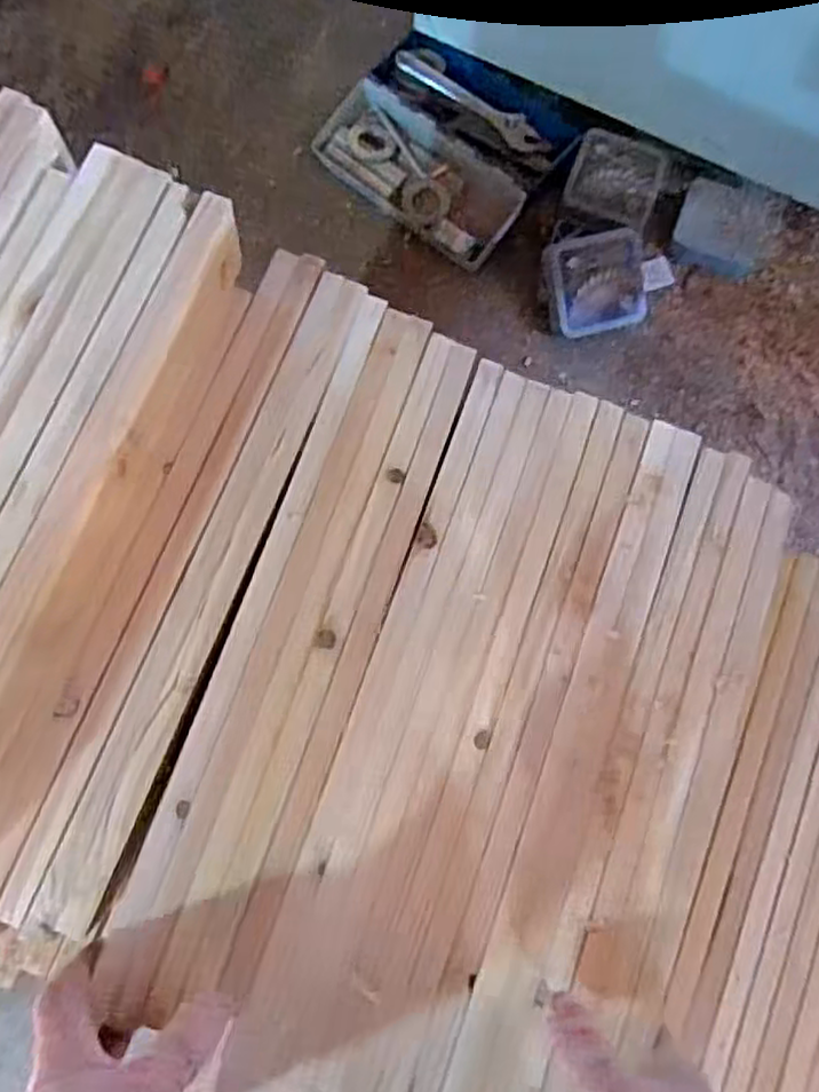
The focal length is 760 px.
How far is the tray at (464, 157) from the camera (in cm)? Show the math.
Edge pixels: (361, 79), (528, 203)
Real span: about 36.9 cm
Apparent span = sqrt((528 - 361)^2 + (203 - 79)^2) = 208 px
Distance from the camera = focal length * real span / apparent span = 760 * 36.9 / 208 = 134.8 cm
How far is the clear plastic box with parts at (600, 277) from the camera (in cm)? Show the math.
Edge pixels: (594, 233), (594, 335)
Real span: about 17.4 cm
Apparent span = 335 - 233 = 102 px
Distance from the camera = focal length * real span / apparent span = 760 * 17.4 / 102 = 129.6 cm
